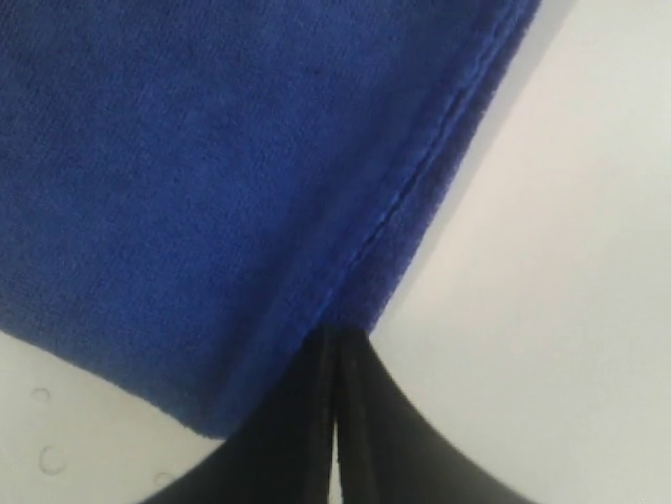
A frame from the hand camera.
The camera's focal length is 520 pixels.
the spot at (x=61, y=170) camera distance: 12 centimeters
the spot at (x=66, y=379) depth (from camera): 13 centimeters
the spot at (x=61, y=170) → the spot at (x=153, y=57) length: 3 centimeters
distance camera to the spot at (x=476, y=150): 13 centimeters
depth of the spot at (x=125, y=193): 12 centimeters
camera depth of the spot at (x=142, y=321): 12 centimeters
